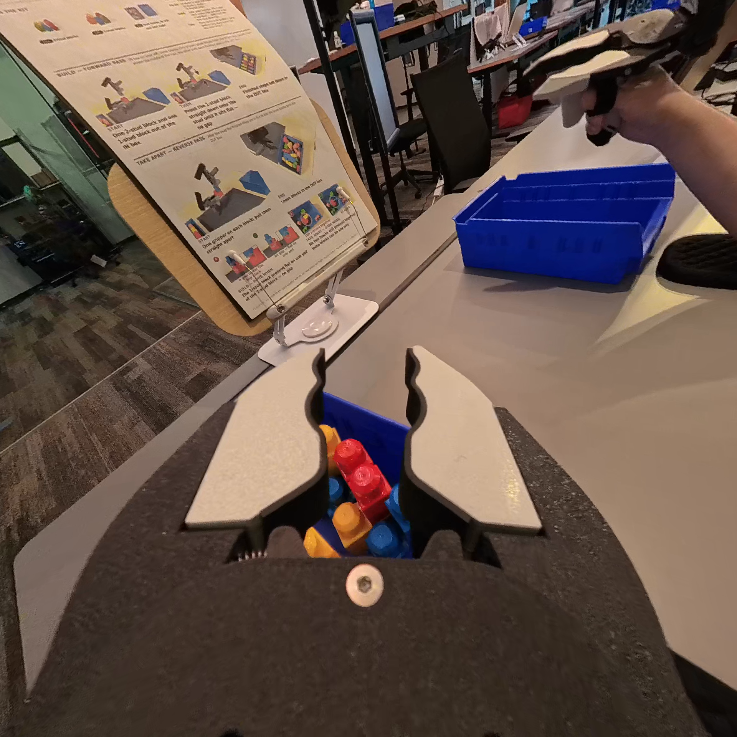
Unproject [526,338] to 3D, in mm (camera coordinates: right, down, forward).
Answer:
(233, -44, 457)

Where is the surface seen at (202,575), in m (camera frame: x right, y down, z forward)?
(-0.027, 0.034, 0.051)

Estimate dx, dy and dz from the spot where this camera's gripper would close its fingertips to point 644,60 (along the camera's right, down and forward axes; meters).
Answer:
(0.295, -0.320, 0.185)

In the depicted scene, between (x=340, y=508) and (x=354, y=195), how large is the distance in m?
0.47

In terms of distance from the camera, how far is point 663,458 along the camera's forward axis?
0.30 metres

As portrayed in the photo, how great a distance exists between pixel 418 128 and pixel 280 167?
3.06 meters

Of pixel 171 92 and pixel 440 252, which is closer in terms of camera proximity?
pixel 171 92

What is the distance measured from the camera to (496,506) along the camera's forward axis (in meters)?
0.07

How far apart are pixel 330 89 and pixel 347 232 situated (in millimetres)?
1806

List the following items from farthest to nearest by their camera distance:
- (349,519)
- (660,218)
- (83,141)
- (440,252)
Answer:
(83,141)
(440,252)
(660,218)
(349,519)

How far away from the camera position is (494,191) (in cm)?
65.8

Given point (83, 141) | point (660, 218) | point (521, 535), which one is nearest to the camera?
point (521, 535)

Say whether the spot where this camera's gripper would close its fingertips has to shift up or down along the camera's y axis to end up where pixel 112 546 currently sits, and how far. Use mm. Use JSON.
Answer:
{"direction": "down", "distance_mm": 41}

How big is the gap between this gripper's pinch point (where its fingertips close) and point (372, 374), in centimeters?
34.8

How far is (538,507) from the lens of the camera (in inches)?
2.59

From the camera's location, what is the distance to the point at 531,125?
366.6cm

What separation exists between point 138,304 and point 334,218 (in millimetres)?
3657

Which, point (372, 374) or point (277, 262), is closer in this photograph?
point (277, 262)

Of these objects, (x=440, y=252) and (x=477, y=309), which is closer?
(x=477, y=309)

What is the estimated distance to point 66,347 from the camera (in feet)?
9.73

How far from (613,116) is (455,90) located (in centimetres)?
129.3

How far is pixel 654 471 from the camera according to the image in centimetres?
29.5

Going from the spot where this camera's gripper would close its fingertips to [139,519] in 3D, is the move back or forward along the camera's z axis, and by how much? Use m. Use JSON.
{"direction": "back", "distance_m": 0.082}

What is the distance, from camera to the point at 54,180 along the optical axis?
4407 mm

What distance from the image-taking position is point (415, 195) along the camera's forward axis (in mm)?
3107

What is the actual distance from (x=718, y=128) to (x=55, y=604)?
950 millimetres

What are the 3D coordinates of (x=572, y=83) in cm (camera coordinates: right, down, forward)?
(23.4, -32.7, 35.5)
